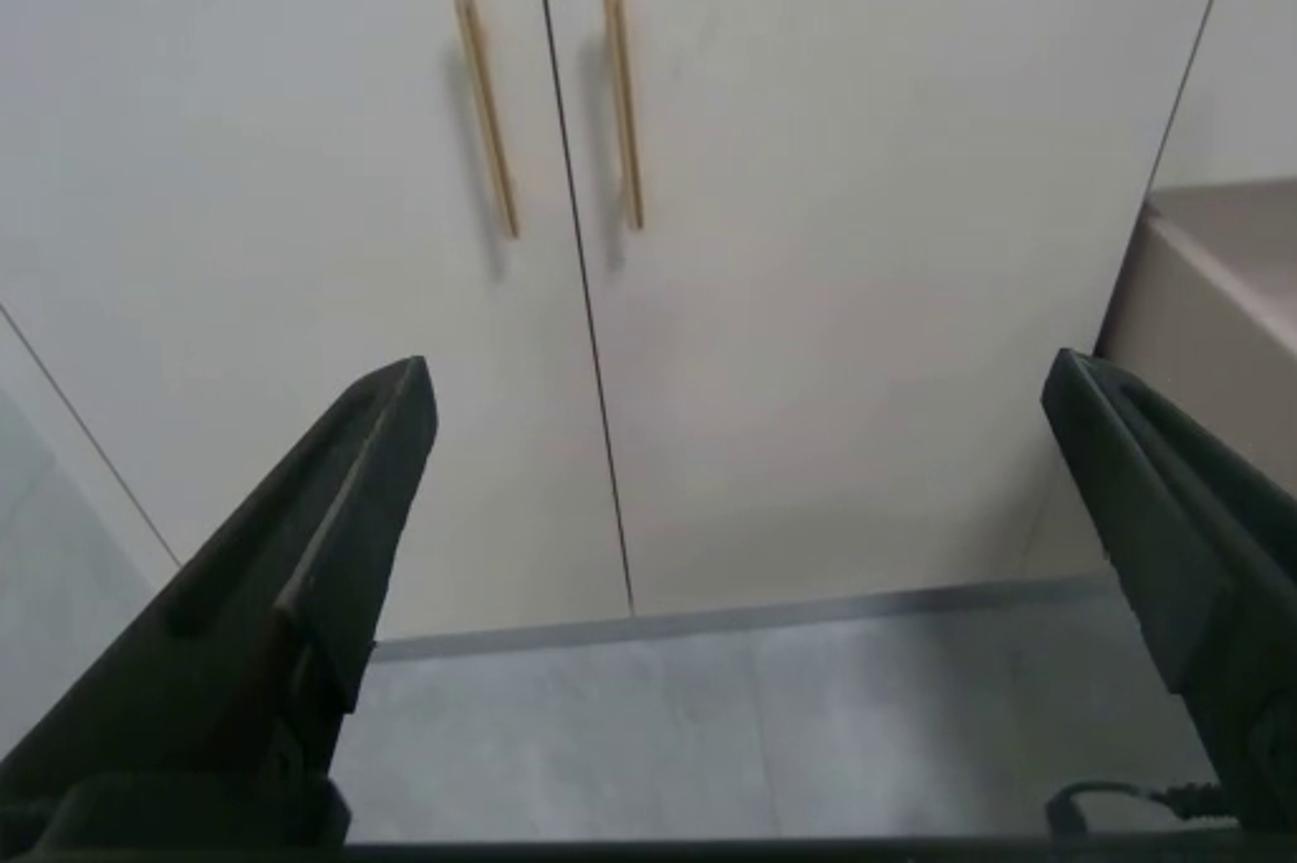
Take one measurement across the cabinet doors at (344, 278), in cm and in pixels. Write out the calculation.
Real span ≈ 39.1 cm
Opposite edges: (4, 312), (579, 255)
Apparent span = √((579 − 4)² + (312 − 255)²) = 578 px
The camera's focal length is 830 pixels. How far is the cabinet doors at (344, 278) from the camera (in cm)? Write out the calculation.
Distance = focal length × real span / apparent span = 830 × 39.1 / 578 = 56.1 cm
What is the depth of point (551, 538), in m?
0.756
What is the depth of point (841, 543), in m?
0.797
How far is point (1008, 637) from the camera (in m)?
0.922
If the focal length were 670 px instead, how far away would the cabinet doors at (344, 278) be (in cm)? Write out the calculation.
Distance = focal length × real span / apparent span = 670 × 39.1 / 578 = 45.3 cm
